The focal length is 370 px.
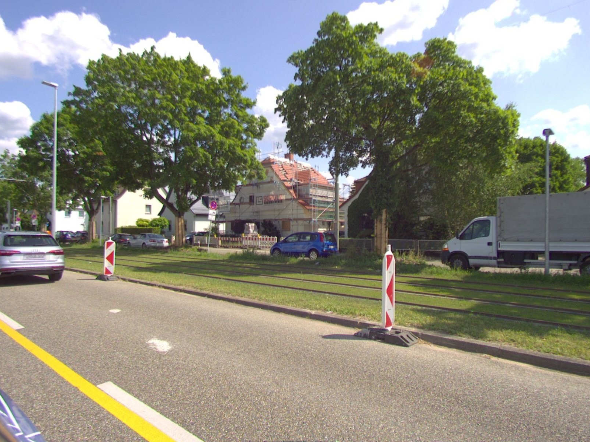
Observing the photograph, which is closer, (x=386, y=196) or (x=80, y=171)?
(x=386, y=196)

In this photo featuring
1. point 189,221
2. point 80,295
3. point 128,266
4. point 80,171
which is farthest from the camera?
point 189,221

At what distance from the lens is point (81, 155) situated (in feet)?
113

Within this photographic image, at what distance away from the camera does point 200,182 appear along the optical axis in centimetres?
2855

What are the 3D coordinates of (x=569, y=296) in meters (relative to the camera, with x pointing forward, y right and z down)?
(8.70, 6.48, 1.73)

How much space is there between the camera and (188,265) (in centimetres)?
1750

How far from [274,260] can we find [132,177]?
572 inches

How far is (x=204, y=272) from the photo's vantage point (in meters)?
14.2

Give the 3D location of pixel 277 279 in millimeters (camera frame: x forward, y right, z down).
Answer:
(11936, -577, 1830)

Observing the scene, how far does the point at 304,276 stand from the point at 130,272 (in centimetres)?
628

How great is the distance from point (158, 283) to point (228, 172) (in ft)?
73.6

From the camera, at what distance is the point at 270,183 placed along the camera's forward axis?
39.1 m

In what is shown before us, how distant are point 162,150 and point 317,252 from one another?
20.5 metres

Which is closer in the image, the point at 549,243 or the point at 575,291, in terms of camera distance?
the point at 575,291

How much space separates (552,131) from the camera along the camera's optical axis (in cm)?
1143

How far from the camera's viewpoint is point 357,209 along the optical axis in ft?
108

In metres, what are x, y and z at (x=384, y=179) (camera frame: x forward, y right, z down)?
(16.42, 4.01, -1.79)

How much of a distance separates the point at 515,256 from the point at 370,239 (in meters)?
13.3

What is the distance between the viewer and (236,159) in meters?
26.0

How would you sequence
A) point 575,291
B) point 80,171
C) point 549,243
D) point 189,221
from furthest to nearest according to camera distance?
point 189,221
point 80,171
point 549,243
point 575,291

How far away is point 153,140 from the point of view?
2802cm

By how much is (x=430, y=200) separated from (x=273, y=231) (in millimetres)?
17606

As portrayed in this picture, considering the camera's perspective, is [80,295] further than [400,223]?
No
